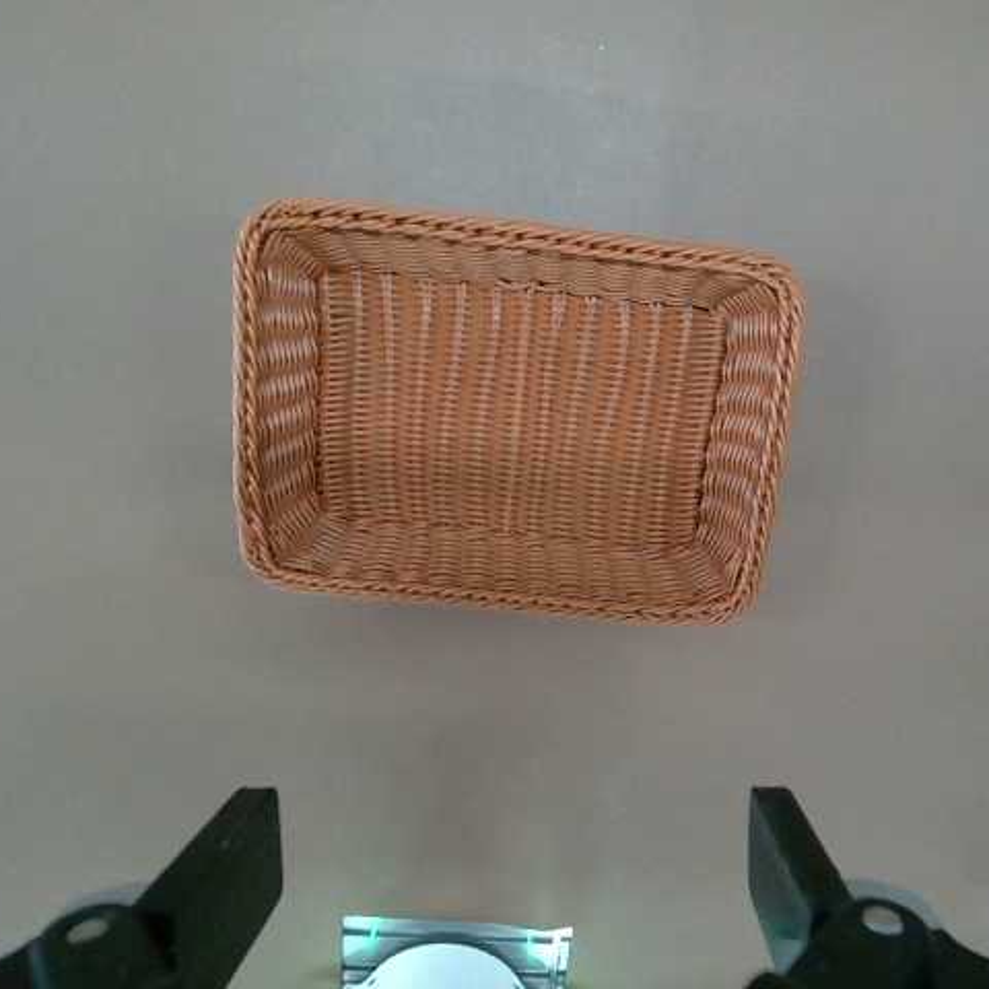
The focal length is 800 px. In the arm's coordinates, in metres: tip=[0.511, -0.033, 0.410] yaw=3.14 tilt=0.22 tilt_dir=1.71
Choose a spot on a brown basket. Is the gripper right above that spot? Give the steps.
Brown basket: at (503, 413)
Where the gripper would land: (531, 417)
Gap right in the picture ~ -0.019 m
Gap up in the picture ~ 0.004 m
Picture right, in the arm's axes = (cos(yaw), sin(yaw)) = (cos(3.14), sin(3.14)) = (-1.000, 0.002)
Picture up, in the arm's axes = (-sin(yaw), cos(yaw)) = (-0.002, -1.000)
Move = gap right * picture right + gap up * picture up = -0.019 * (-1.000, 0.002) + 0.004 * (-0.002, -1.000) = (0.019, -0.004) m
New position = tip + move = (0.511, -0.033) + (0.019, -0.004) = (0.530, -0.037) m
Length of the move = sqrt(0.019**2 + (-0.004)**2) = 0.019 m
Lined up (within 0.02 m)? 0.019 < 0.02, so yes
